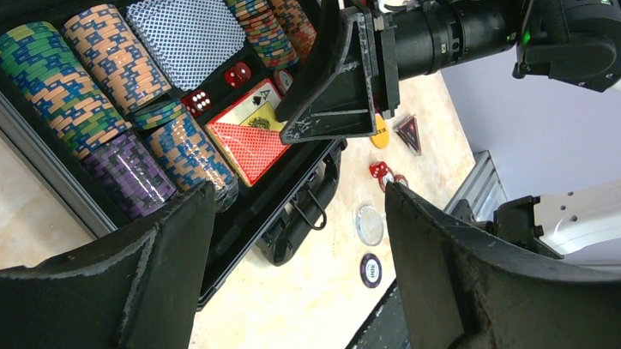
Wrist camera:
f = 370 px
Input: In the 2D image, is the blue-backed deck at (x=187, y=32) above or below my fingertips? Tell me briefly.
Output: In the 2D image, the blue-backed deck at (x=187, y=32) is above the fingertips.
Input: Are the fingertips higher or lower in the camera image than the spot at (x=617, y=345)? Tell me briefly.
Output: The fingertips are higher in the camera image.
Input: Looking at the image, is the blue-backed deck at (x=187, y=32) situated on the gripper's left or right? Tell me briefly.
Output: Left, as far as I can tell.
